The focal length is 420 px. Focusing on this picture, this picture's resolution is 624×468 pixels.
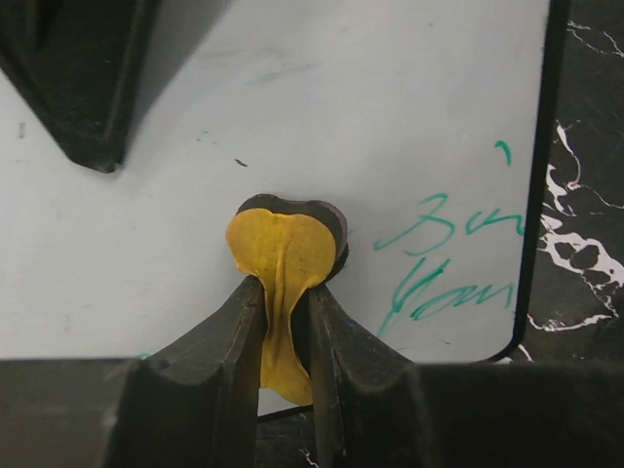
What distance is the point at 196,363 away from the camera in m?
0.074

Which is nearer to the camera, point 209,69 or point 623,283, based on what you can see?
point 209,69

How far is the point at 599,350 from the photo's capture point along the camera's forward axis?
0.223m

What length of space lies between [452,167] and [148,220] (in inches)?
4.07

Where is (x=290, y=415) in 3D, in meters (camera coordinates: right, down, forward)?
(-0.012, 0.099, 0.228)

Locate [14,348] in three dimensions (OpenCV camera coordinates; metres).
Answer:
(-0.123, 0.047, 0.166)

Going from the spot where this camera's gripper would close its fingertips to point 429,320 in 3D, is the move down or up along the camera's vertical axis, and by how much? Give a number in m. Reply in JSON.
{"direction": "down", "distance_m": 0.020}

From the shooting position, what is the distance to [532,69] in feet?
0.413

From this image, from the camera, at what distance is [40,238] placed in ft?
0.446

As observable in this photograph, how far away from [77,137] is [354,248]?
3.89 inches

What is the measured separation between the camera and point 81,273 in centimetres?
14.8

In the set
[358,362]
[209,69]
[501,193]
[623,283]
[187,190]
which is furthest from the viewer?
[623,283]

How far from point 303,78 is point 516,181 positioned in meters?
0.085

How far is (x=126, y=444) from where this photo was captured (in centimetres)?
3.2

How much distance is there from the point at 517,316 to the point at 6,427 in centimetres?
21.0

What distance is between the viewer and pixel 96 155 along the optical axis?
0.115m

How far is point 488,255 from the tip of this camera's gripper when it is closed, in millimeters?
85

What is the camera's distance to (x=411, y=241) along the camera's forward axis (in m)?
0.162

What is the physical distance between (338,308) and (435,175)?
0.061m

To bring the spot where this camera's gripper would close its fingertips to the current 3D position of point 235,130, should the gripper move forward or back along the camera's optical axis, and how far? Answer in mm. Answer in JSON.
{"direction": "back", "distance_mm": 25}

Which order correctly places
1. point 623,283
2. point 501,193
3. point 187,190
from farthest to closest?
point 623,283 > point 501,193 > point 187,190

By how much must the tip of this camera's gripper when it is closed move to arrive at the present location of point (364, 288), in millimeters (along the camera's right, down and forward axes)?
(31, 3, 26)

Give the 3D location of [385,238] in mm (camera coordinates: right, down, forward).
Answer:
(27, 2, 160)

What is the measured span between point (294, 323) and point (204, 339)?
1.66 inches

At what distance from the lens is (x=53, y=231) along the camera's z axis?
13.5cm

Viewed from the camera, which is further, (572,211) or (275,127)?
(572,211)
